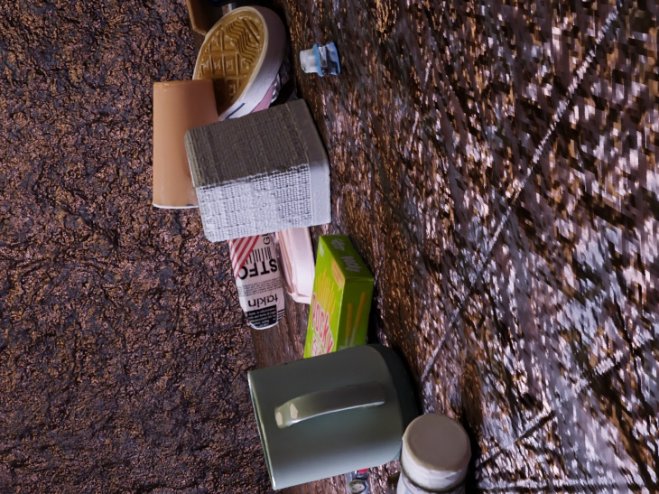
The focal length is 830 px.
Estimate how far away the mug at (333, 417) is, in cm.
56.9
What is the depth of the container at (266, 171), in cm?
74.4
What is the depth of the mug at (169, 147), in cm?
82.4
